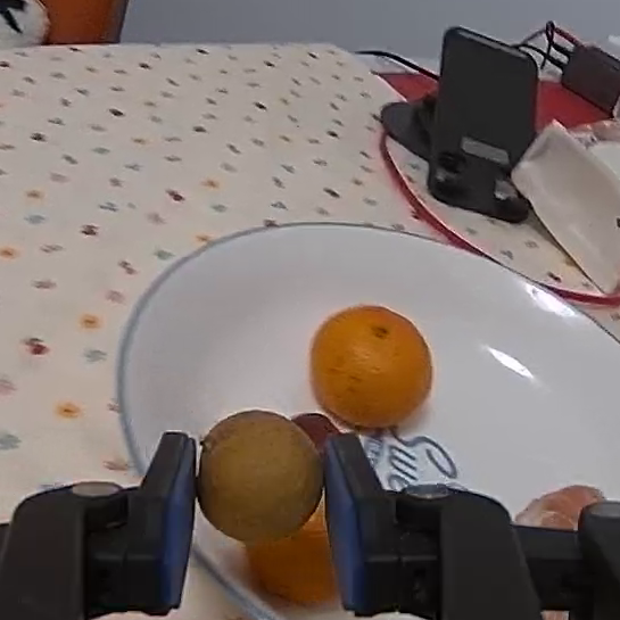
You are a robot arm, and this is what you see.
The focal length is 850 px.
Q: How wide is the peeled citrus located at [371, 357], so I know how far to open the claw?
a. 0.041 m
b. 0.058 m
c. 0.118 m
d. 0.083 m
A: a.
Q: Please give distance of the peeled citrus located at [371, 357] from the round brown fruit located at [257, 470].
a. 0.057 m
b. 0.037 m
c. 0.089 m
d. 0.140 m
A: d.
